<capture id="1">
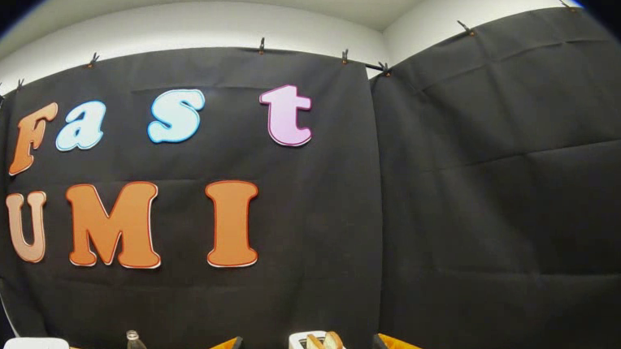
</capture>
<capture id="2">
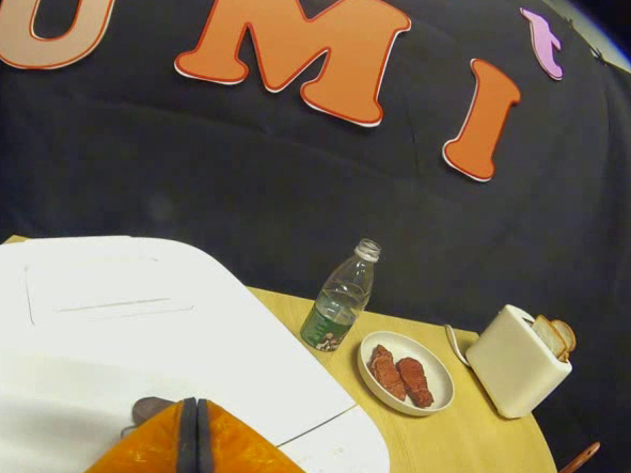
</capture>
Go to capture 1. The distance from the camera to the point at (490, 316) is 503 millimeters.
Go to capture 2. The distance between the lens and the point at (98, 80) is 427 millimeters.
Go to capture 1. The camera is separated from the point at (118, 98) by 737 millimeters.
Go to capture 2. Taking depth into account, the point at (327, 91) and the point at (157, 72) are 271 millimeters apart.
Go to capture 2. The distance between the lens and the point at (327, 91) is 516 millimeters.
